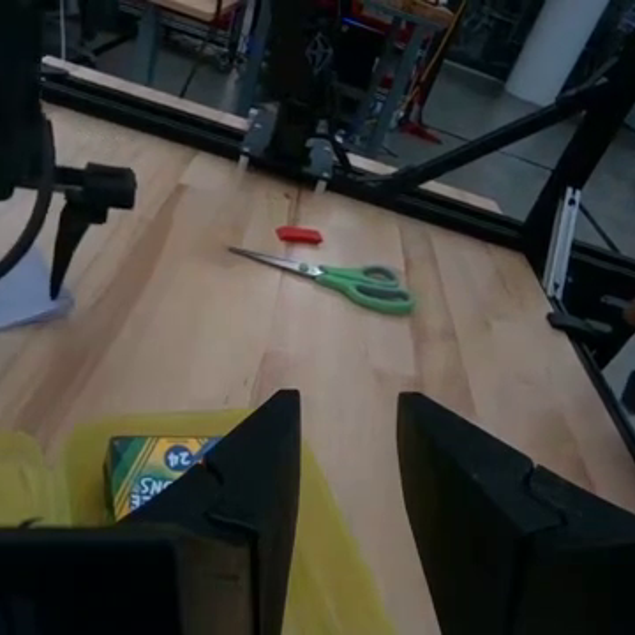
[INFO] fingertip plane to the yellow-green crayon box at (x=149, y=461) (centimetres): 15.8
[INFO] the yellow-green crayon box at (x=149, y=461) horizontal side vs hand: left
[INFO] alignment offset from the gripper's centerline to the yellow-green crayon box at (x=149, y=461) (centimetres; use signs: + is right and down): (-9.1, 11.3)
